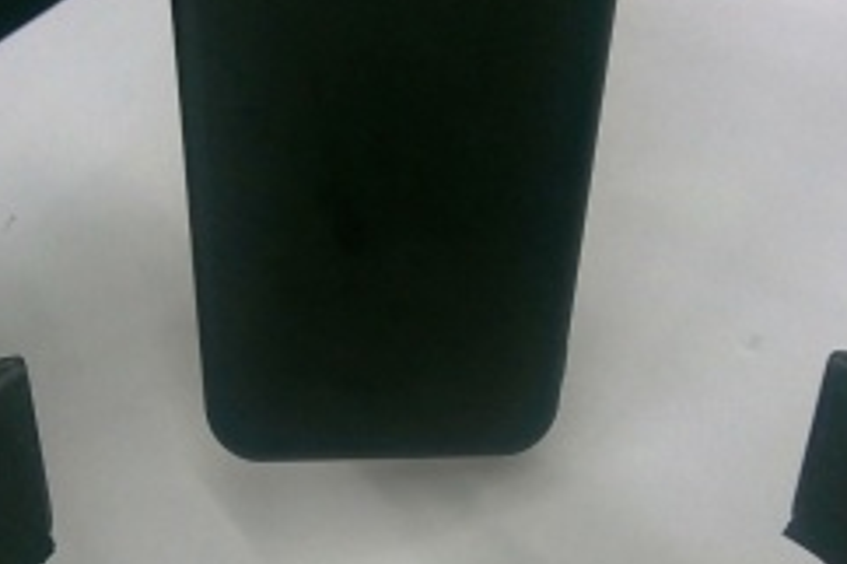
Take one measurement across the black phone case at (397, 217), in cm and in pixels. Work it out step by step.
Actual size ≈ 7.6 cm
Opposite edges: (190, 217), (582, 217)
Apparent size = 582 - 190 = 392 px
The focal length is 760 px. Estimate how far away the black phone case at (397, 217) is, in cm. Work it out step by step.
Depth = focal length × actual size / apparent size = 760 × 7.6 / 392 = 14.7 cm
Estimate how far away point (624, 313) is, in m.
0.204
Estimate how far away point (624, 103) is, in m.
0.249
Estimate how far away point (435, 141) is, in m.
0.139
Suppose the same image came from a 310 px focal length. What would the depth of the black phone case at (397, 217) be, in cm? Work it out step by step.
Depth = focal length × actual size / apparent size = 310 × 7.6 / 392 = 6.0 cm
